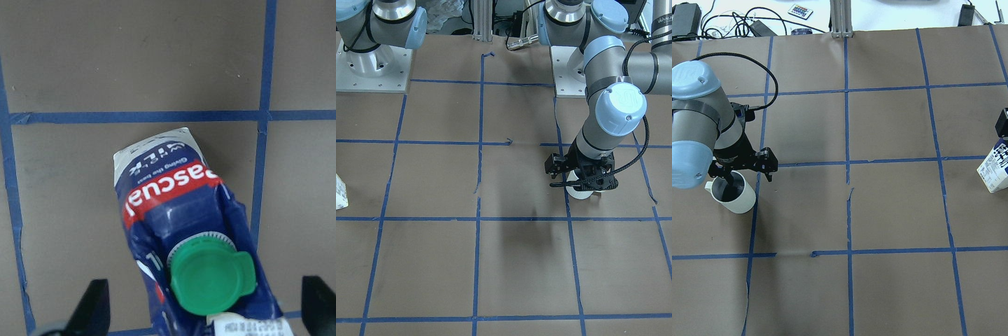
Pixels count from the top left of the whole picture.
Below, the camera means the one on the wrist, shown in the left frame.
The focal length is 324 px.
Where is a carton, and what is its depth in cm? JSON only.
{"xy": [178, 203], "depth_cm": 14.1}
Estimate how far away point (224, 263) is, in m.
0.131
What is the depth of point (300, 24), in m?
0.296
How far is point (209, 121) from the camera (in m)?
0.307
